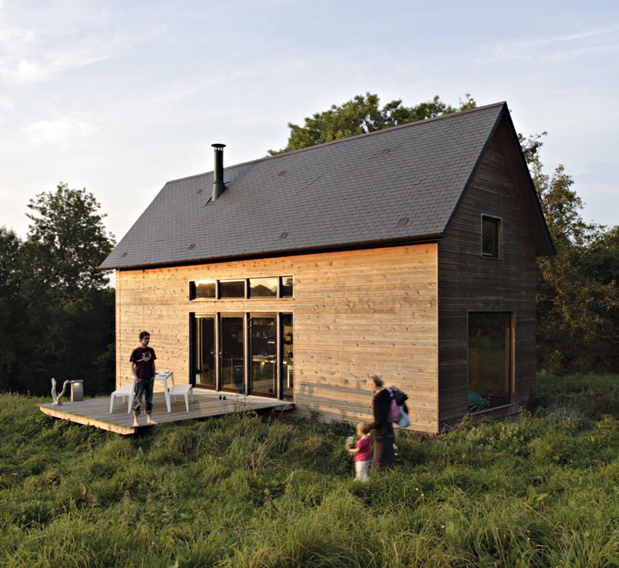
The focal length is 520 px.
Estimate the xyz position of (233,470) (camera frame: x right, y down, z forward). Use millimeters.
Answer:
(-1049, 2566, 7191)

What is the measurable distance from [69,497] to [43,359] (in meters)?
27.3

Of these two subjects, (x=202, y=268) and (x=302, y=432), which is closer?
(x=302, y=432)

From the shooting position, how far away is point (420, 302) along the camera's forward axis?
1020 centimetres

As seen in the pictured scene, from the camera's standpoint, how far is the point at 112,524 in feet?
15.9

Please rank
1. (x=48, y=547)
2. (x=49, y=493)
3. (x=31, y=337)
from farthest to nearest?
(x=31, y=337), (x=49, y=493), (x=48, y=547)

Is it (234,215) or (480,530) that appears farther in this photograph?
(234,215)

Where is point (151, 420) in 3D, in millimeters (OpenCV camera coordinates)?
(-2985, 2575, 9875)

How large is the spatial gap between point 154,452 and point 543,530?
604 centimetres

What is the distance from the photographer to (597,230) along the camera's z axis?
21.5 m

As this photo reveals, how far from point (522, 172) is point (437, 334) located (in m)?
5.05

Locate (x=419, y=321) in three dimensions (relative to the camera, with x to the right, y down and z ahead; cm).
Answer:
(215, 73, 1020)

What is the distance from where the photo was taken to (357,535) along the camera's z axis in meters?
4.21

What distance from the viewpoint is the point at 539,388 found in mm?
15070

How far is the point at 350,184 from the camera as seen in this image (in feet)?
42.0

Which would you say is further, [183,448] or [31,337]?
[31,337]

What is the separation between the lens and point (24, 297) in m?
29.9

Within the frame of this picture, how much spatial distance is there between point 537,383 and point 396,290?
27.3 feet

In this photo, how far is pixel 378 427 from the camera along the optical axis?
6812mm

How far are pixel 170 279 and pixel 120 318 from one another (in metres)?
2.90

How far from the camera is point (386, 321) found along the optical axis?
35.0 feet

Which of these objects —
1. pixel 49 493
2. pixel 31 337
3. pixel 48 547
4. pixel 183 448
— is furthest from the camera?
pixel 31 337

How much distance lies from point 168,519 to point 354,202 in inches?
331
